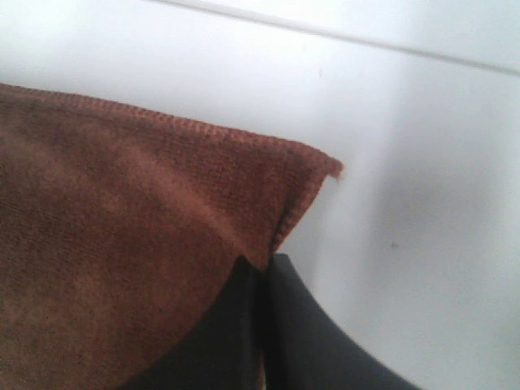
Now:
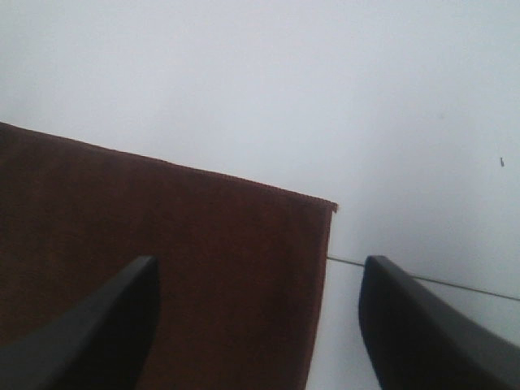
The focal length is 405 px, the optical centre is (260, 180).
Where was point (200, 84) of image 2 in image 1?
out of view
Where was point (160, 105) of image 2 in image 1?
out of view
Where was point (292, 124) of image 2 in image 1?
out of view
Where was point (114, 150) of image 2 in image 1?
out of view
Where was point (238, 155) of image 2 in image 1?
out of view
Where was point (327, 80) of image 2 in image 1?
out of view
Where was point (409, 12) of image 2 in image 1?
out of view
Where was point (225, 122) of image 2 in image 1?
out of view
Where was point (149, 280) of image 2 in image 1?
on the gripper
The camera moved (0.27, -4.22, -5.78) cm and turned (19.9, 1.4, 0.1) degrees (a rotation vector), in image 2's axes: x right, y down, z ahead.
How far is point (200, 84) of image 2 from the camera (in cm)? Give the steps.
In image 1: out of view, so can't triangulate
Depth by eye ≈ 31.8 cm
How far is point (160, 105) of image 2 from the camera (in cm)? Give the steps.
In image 1: out of view, so can't triangulate
Depth by eye ≈ 31.0 cm
